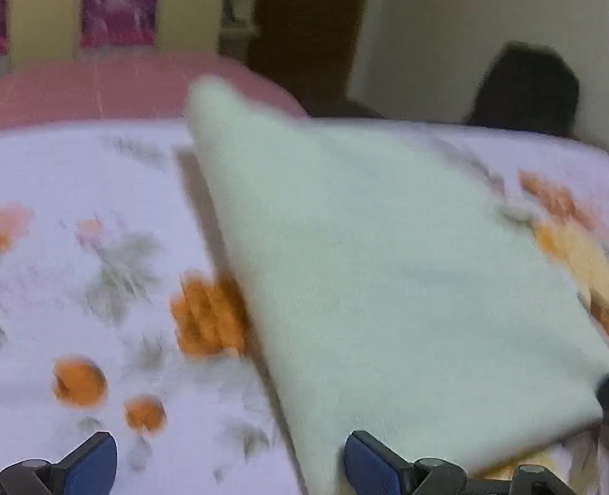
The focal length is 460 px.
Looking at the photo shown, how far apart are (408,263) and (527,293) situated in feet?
0.256

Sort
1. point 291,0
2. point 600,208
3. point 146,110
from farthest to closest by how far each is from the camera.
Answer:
1. point 291,0
2. point 146,110
3. point 600,208

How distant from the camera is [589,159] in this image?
2.172 ft

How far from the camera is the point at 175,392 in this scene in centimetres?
16.8

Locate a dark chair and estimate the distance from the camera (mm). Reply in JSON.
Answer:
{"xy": [528, 89], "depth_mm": 1921}

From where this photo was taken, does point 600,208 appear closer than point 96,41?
Yes

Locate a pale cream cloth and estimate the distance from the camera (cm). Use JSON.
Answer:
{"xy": [386, 286], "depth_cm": 19.9}

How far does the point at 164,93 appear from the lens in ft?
4.206

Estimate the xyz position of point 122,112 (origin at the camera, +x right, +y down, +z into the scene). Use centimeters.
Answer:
(-44.8, -36.3, 109.6)

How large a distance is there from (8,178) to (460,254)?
287 millimetres

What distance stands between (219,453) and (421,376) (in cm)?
8.0

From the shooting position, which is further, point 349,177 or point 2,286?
point 349,177

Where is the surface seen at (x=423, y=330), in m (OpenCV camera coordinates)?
(0.049, 0.032, 0.186)

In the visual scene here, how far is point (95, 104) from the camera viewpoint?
1125 mm

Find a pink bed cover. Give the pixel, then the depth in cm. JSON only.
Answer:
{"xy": [84, 95], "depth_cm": 118.2}

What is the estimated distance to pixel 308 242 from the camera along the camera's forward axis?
20.4 centimetres

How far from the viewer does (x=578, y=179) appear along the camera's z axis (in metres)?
0.539

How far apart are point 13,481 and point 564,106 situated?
2.260m

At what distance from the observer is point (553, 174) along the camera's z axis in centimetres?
51.3

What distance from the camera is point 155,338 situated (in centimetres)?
18.9
